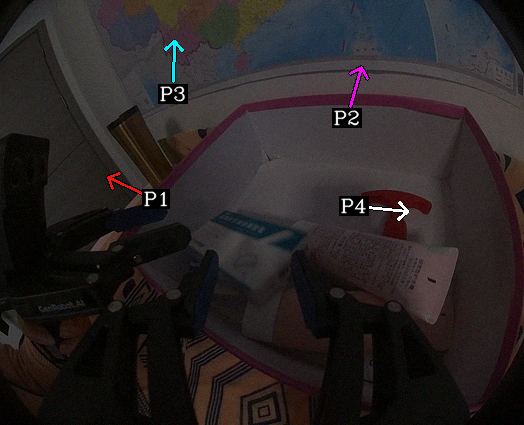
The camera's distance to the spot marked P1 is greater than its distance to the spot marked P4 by 94 centimeters.
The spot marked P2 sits 17 centimeters from the camera.
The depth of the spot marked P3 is 27 centimeters.
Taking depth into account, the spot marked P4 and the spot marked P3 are 47 centimeters apart.
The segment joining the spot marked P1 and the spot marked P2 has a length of 146 centimeters.
